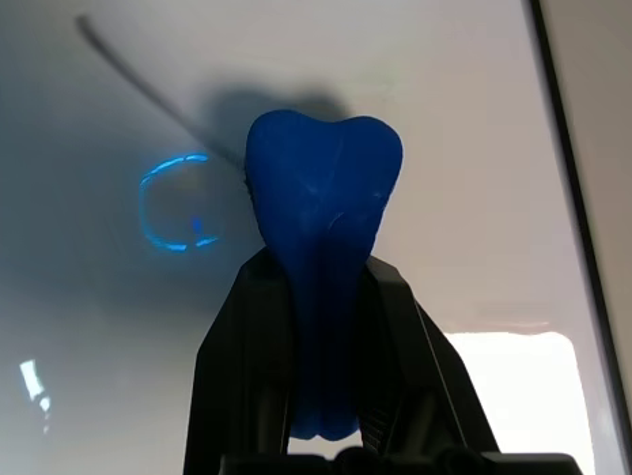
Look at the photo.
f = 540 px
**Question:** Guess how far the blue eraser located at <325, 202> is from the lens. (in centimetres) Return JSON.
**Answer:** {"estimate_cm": 12.1}

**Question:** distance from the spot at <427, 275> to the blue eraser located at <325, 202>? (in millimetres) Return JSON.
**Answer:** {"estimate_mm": 68}

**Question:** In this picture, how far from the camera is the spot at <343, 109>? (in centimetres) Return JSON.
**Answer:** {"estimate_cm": 15.8}

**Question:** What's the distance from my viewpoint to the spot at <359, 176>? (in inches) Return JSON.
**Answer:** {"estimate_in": 4.8}

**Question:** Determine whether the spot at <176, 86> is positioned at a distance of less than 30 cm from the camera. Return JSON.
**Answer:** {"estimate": true}

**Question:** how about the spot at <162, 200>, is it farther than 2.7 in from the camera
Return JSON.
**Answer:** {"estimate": true}

